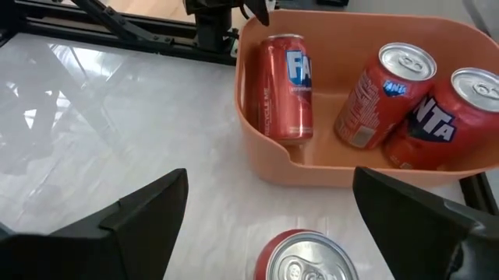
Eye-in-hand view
Not the length, the width: how wide is the red soda can seen at (284,81)? Tell me briefly.

About 6.0 cm across.

Sanity check: how long is the red soda can seen at (284,81) really? Tell me briefly.

Estimated 12.4 cm.

depth of the red soda can seen at (284,81)
Tell me briefly.

Its depth is about 27.6 cm.

